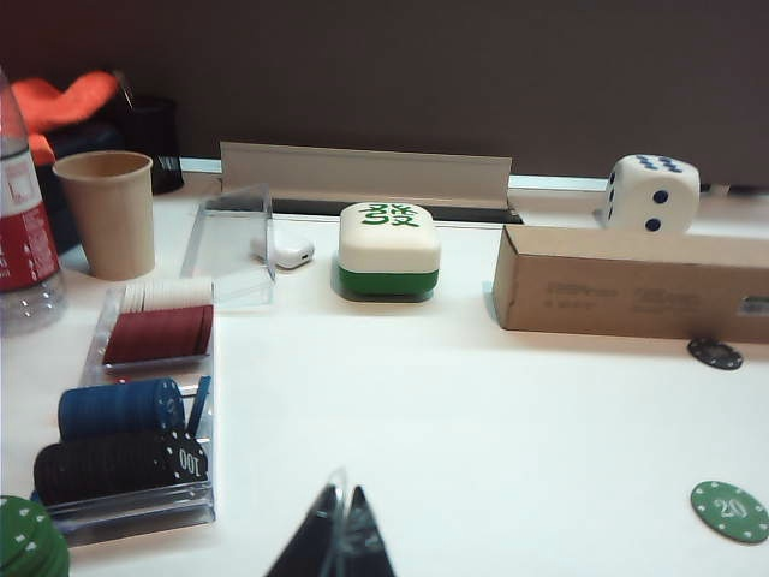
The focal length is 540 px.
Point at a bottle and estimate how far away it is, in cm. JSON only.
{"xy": [24, 230], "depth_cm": 37.1}
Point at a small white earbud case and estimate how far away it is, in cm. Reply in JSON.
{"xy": [286, 251], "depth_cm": 50.4}
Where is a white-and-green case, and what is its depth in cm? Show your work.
Pixel: (387, 251)
Edge pixels: (338, 251), (440, 251)
Apparent span = 440 - 338 = 102 px
True span: about 8.4 cm
Distance = focal length * true span / apparent span = 540 * 8.4 / 102 = 44.5 cm
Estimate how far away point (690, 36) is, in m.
0.659
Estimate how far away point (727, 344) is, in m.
0.441
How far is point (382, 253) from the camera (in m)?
0.443
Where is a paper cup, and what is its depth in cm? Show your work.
Pixel: (109, 213)
Edge pixels: (102, 152), (106, 279)
Apparent span = sqrt((106 - 102)^2 + (279 - 152)^2) = 127 px
True span: about 10.8 cm
Distance = focal length * true span / apparent span = 540 * 10.8 / 127 = 45.9 cm
